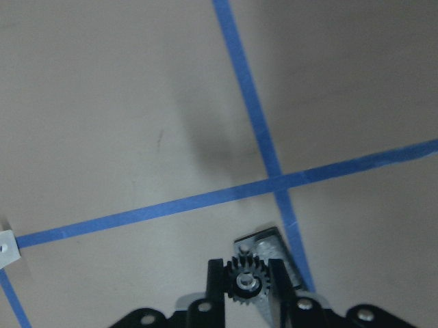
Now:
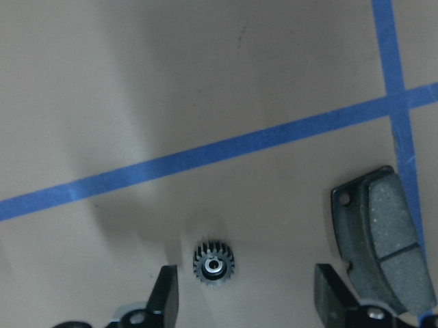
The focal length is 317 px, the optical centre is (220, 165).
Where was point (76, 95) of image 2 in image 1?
[64, 177]
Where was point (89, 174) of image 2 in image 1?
[74, 224]
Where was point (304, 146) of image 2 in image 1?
[211, 211]
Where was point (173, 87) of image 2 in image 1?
[121, 172]
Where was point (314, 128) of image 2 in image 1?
[217, 199]
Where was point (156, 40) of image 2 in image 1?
[108, 144]
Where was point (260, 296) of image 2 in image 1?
hidden
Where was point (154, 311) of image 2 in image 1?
on the gripper
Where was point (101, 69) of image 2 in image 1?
[77, 161]
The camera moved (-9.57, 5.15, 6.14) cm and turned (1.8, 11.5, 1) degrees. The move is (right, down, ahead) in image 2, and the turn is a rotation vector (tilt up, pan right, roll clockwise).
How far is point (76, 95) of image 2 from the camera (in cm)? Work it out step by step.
Same point in image 1: (64, 177)
Lens distortion: small
Corrected for the turn = (64, 177) rotated by (-1.8, -11.5, -1) degrees = (-25, 193)
Disparity in x = -25 - 76 = -101 px
Pixels from centre = -25 - 220 = -245 px
Depth = (focal length * move right - pixels from centre * move ahead) / disparity = (317 * (-9.57) - (-245) * 6.14) / (-101) = (-3033.69 - (-1504.3)) / (-101) = -1529.39 / (-101) = 15.1 cm
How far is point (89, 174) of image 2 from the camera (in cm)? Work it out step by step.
Same point in image 1: (74, 224)
Lens distortion: small
Corrected for the turn = (74, 224) rotated by (-1.8, -11.5, -1) degrees = (-12, 246)
Disparity in x = -12 - 89 = -101 px
Pixels from centre = -12 - 220 = -232 px
Depth = (focal length * move right - pixels from centre * move ahead) / disparity = (317 * (-9.57) - (-232) * 6.14) / (-101) = (-3033.69 - (-1424.48)) / (-101) = -1609.21 / (-101) = 15.9 cm
